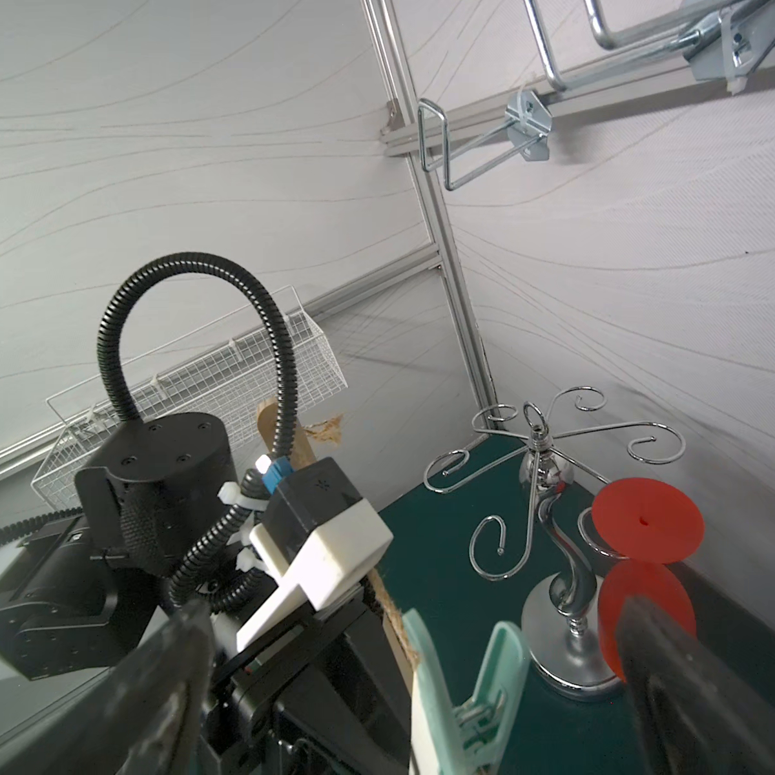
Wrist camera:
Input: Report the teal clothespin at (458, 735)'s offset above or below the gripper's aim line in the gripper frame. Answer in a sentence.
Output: It's 2.1 in down.
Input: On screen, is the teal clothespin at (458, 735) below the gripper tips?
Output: Yes.
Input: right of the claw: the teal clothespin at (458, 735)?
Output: Yes
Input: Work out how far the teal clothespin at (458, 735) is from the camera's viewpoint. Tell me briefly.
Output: 4.9 in, roughly.
